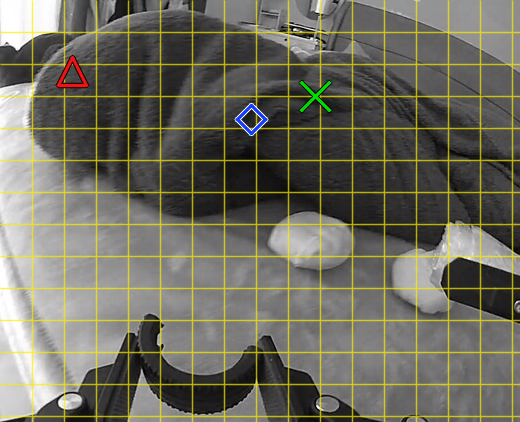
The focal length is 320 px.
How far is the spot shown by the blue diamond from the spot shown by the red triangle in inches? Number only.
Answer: 6.7
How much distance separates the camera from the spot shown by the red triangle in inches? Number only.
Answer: 9.2
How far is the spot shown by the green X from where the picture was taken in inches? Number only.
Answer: 11.4
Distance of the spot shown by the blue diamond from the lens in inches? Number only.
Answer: 9.6
